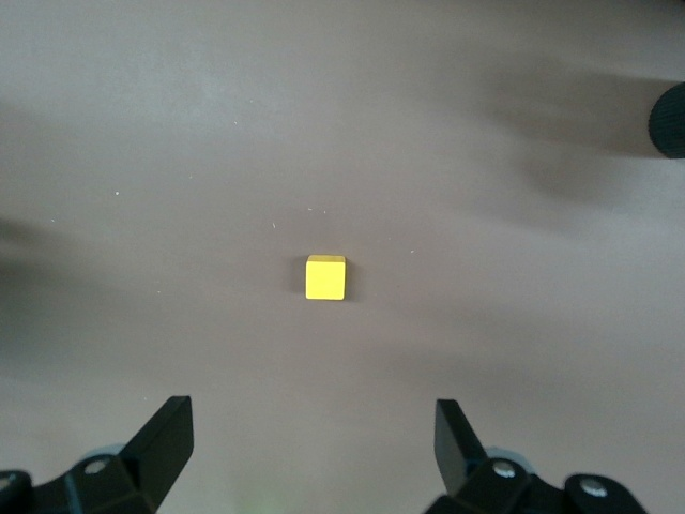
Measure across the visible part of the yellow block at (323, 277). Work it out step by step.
Actual size ≈ 4.9 cm
Endpoints: (306, 277), (345, 277)
Apparent size = 345 − 306 = 39 px
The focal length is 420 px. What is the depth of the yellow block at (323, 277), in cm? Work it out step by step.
Distance = focal length × actual size ÷ apparent size = 420 × 4.9 ÷ 39 = 52.8 cm
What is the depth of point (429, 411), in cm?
61.7
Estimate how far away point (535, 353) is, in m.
0.597
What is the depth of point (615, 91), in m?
0.529
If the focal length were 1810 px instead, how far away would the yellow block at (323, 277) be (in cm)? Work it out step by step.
Distance = focal length × actual size ÷ apparent size = 1810 × 4.9 ÷ 39 = 227.4 cm
